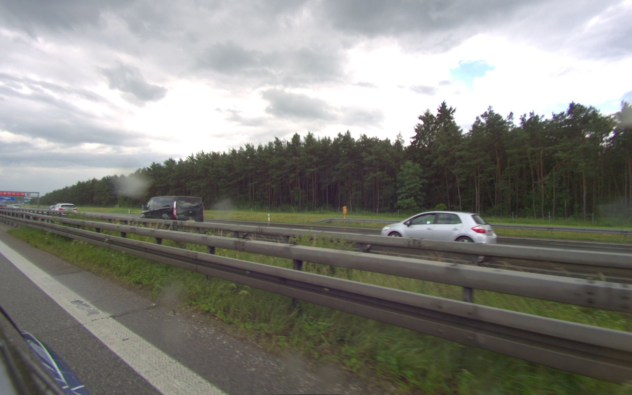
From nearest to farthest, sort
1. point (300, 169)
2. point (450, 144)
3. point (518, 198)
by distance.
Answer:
point (518, 198) < point (450, 144) < point (300, 169)

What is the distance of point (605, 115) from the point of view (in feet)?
118

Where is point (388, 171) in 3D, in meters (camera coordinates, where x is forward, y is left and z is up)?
(56.49, -13.37, 4.18)

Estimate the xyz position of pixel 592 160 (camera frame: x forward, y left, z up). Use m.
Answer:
(34.00, -29.12, 3.63)

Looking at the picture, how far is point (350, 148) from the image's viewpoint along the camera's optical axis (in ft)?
182

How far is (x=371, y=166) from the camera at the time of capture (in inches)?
1981

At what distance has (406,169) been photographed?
51316 mm

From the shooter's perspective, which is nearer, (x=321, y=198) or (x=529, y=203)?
(x=529, y=203)

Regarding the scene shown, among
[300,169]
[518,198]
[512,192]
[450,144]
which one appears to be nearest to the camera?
[512,192]

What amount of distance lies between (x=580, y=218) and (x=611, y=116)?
35.5ft

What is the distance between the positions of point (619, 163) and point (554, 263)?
4597cm

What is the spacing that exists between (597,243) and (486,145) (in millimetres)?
44601

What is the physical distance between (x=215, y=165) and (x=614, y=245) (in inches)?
3163

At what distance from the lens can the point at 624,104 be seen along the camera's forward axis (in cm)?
3589

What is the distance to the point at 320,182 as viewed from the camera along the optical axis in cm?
6066

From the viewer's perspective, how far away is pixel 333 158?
5787 centimetres

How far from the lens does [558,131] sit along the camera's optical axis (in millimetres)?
39813

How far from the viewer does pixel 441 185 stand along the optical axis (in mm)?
61504

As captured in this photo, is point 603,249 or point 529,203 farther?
point 529,203

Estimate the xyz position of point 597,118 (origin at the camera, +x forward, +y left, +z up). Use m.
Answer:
(35.85, -31.24, 8.20)

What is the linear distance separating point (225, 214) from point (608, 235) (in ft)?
47.8

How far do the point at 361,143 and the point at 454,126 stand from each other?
55.8ft

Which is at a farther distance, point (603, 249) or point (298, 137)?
point (298, 137)
